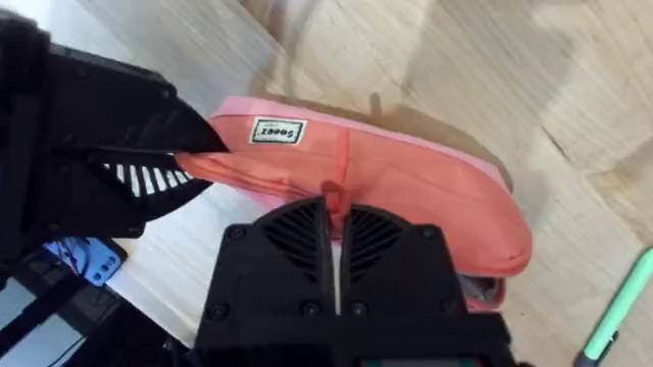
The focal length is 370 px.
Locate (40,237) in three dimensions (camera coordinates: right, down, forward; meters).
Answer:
(-0.137, 0.028, 0.176)

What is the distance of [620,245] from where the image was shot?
268 mm

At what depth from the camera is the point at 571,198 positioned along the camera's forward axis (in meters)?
0.261

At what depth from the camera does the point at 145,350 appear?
1.203m

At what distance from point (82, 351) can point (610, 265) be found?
4.483 ft

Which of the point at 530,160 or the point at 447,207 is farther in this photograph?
the point at 530,160

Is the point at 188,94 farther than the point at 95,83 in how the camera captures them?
Yes

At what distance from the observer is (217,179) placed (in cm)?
21.3

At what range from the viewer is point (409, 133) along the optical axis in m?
0.266

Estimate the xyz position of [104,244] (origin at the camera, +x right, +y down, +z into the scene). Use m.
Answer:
(-0.237, 0.069, 0.389)

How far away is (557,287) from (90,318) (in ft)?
6.925

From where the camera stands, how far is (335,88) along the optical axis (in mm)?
264

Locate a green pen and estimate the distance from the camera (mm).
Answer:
(612, 316), 288 mm

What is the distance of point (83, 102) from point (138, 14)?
0.140m

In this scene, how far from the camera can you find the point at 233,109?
0.262m

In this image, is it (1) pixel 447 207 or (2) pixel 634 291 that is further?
(2) pixel 634 291

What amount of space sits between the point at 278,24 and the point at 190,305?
320 millimetres

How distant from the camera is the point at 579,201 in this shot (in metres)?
0.260
